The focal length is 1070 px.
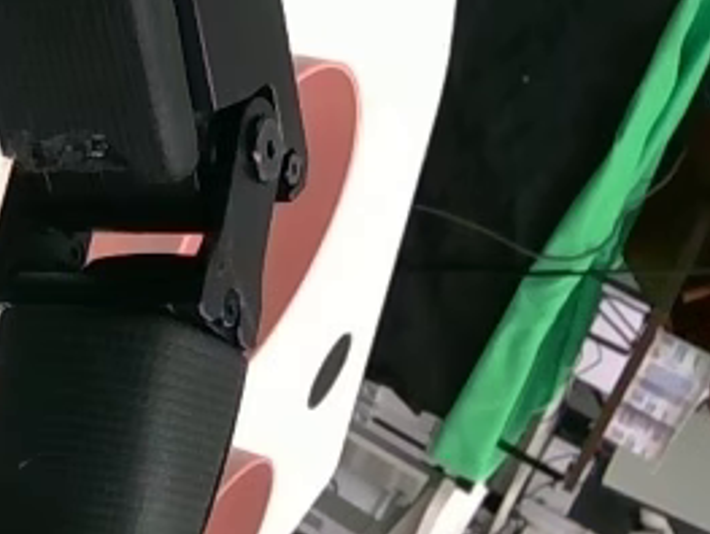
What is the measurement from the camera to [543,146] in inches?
38.07

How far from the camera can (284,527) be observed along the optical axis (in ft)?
2.755

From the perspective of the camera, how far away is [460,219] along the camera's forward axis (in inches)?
40.85

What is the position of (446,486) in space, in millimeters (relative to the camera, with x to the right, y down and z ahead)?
(105, 260, 1343)

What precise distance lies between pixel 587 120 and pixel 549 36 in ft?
0.262

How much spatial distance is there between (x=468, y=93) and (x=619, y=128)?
131 mm

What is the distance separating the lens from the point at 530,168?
983 millimetres

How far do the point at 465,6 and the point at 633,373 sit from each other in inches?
16.16

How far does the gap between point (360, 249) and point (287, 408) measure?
0.364 feet

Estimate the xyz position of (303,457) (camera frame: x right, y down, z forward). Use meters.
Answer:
(-0.039, 0.135, 0.790)

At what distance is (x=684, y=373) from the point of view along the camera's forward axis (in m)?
1.096

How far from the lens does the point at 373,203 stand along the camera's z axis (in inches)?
25.95

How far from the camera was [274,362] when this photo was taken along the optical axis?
61.8cm

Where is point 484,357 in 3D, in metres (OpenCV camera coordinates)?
(0.125, 0.087, 1.109)

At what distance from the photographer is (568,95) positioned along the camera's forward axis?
3.068 ft

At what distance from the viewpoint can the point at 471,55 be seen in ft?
3.109
